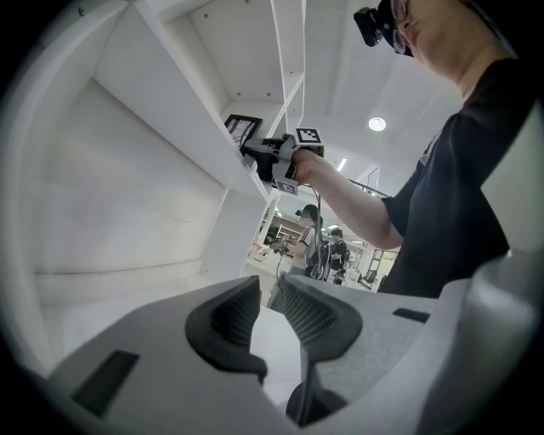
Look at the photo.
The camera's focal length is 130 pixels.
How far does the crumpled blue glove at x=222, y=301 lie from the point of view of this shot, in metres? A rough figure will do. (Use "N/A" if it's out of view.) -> N/A
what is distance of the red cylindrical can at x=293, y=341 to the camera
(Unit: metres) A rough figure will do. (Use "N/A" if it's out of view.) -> N/A
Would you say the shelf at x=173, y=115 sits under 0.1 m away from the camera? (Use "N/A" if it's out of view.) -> no
